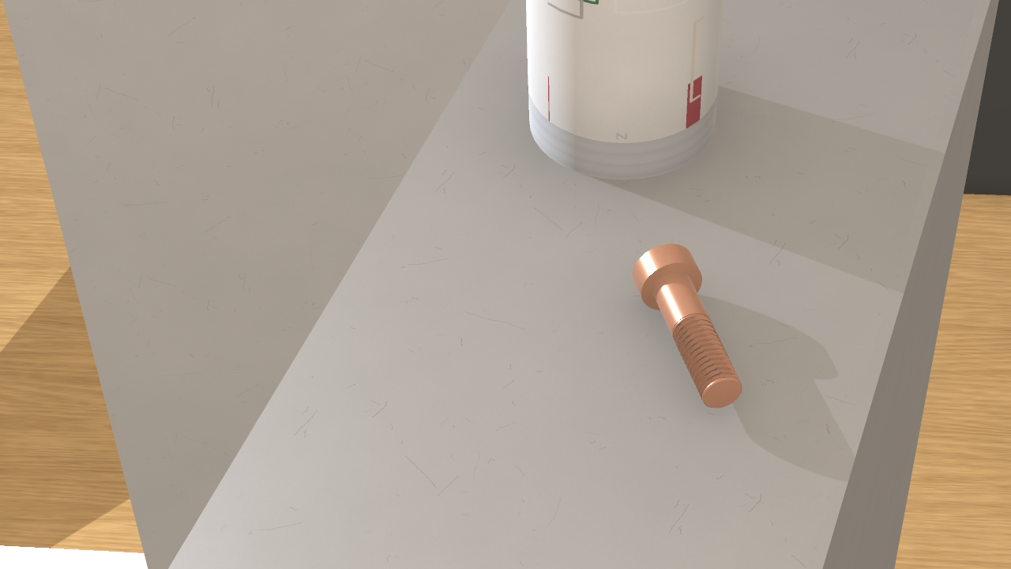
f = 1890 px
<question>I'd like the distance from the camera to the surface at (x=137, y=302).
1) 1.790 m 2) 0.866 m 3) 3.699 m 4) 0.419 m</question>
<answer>2</answer>
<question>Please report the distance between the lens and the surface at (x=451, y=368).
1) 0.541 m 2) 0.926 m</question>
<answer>1</answer>
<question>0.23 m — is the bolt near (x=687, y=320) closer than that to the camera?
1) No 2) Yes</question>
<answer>1</answer>
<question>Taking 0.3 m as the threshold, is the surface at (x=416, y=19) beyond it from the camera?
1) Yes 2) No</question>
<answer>1</answer>
